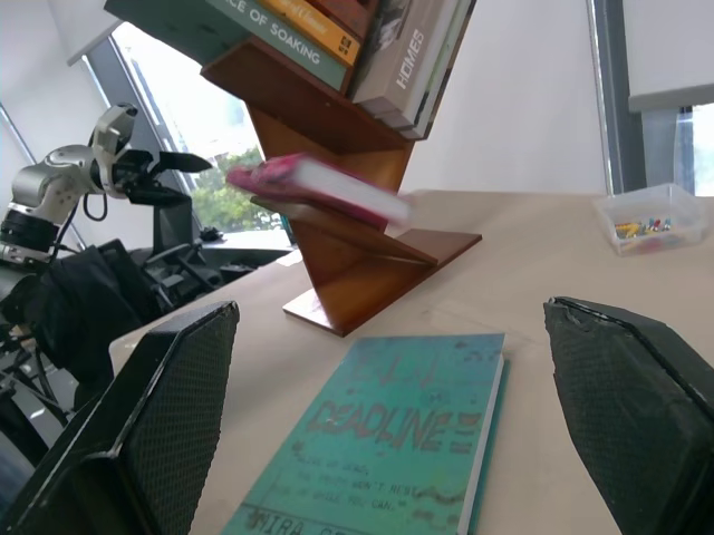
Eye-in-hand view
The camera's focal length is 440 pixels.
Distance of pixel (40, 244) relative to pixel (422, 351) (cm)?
roughly 45.3 centimetres
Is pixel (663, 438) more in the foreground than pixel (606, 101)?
Yes
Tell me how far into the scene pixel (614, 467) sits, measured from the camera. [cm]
That's 7.4 centimetres.
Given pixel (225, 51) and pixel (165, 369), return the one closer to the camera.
Pixel (165, 369), by the look of it.
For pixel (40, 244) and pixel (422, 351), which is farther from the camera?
Pixel (40, 244) is the farther one.
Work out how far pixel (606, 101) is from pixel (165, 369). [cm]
90.8 centimetres or so.
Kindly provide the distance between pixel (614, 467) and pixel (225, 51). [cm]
Approximately 51.5 centimetres.
